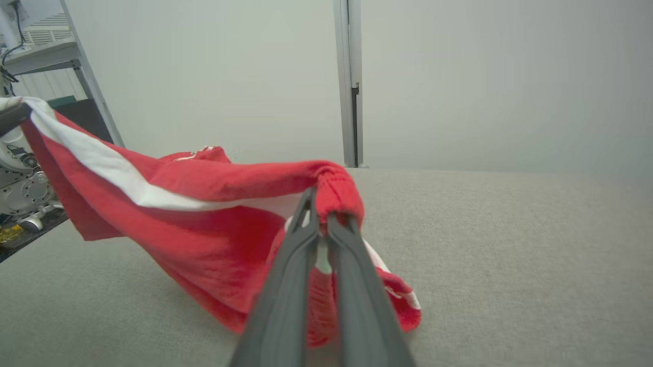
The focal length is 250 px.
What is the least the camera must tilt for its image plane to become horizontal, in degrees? 59
